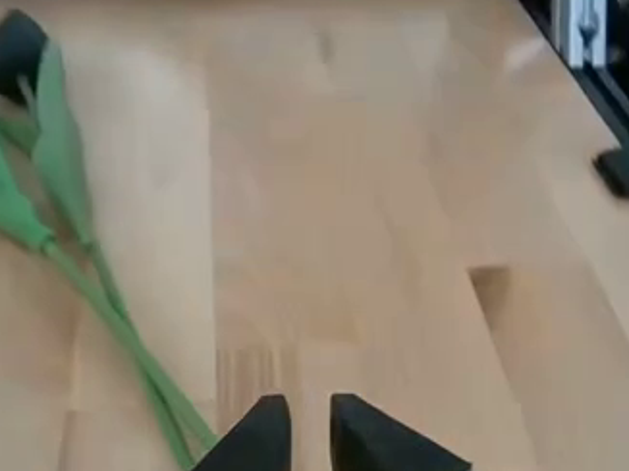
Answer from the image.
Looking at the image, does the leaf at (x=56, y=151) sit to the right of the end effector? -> no
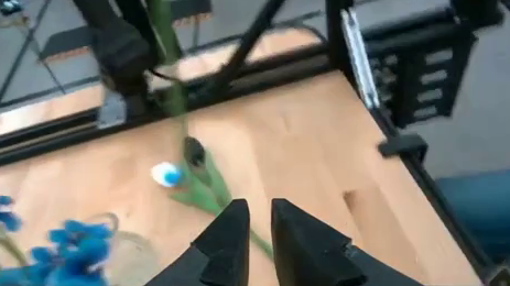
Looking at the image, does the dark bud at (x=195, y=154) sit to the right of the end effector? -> no
